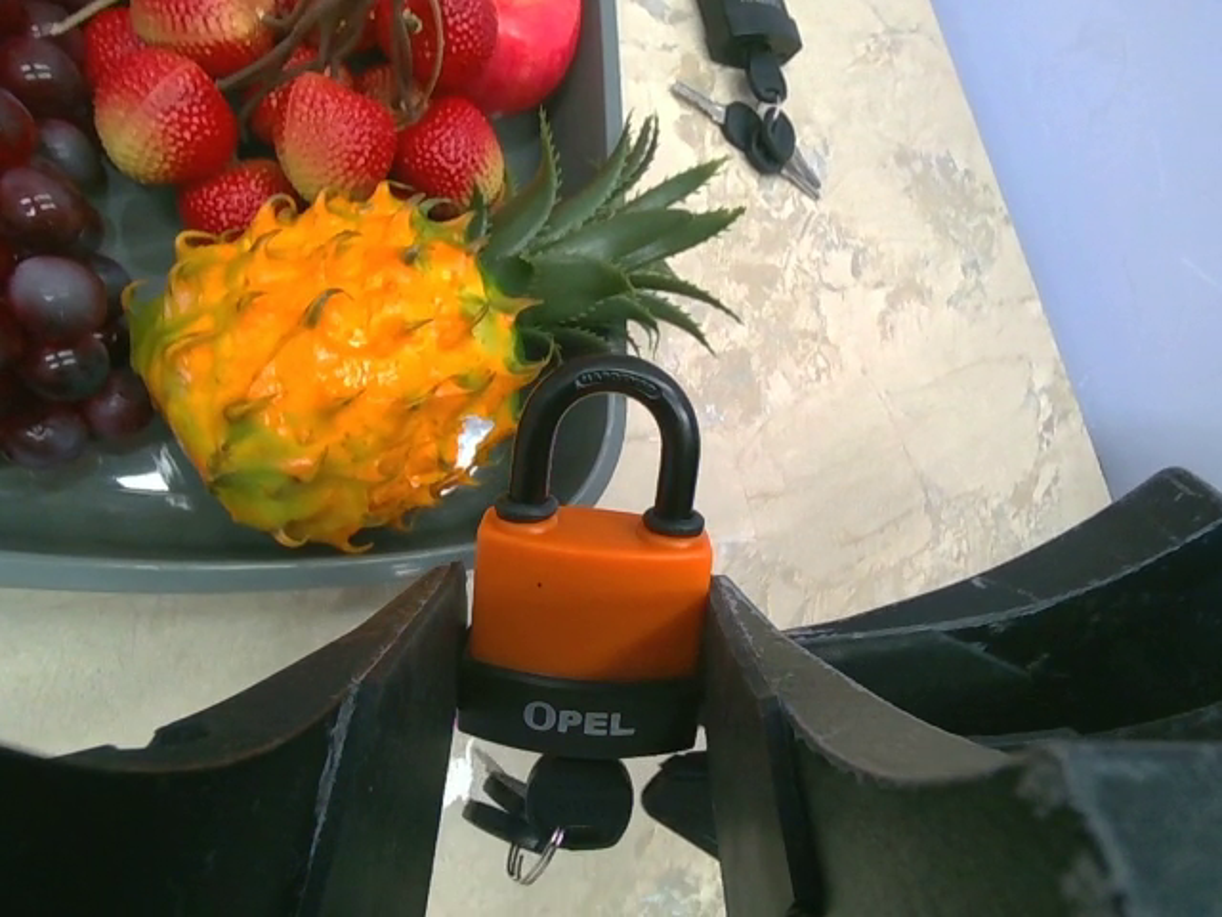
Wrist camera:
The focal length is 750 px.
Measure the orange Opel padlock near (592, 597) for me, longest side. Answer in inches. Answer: 2.8 in
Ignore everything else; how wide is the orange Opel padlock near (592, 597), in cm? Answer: 4.0 cm
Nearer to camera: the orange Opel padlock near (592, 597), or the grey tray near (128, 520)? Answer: the orange Opel padlock
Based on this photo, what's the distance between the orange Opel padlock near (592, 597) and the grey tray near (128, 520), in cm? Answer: 19.1 cm
